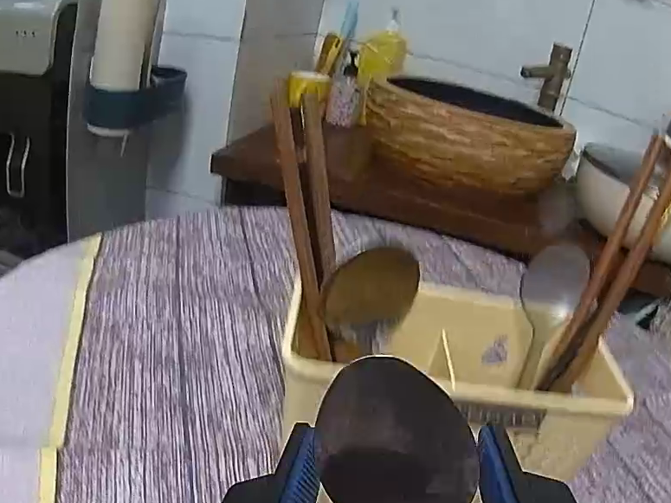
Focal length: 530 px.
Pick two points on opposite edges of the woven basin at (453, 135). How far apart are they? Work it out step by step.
Real span: about 34.1 cm
Edges: (365, 111), (562, 167)
Apparent span = sqrt((562 - 365)^2 + (167 - 111)^2) = 205 px
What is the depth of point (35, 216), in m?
0.676
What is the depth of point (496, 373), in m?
0.264
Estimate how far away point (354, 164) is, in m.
0.863
